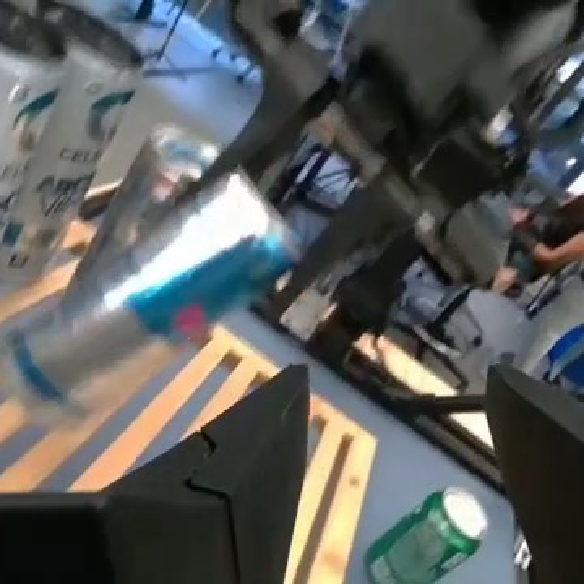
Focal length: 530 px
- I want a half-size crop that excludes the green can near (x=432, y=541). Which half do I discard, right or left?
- Right.
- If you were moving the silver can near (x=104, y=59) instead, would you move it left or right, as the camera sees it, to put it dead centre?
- Right.
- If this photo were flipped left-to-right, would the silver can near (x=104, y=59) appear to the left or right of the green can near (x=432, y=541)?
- Right.
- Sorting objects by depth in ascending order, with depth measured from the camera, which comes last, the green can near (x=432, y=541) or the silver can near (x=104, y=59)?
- The green can.
